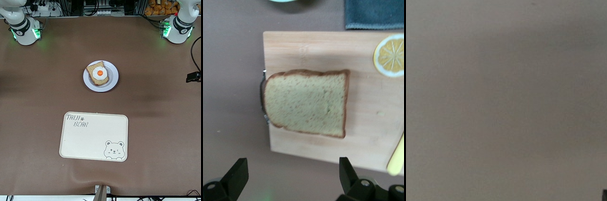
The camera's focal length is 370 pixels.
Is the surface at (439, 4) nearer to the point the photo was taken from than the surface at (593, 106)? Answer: Yes.
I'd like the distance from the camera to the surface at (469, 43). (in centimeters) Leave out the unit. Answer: 41.7
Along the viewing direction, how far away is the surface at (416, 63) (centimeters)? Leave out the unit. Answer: 41.9
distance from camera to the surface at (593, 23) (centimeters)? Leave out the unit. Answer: 42.8
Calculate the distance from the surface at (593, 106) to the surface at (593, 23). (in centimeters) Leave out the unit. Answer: 11.3
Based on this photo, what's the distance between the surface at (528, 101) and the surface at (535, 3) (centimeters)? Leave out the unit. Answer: 12.4
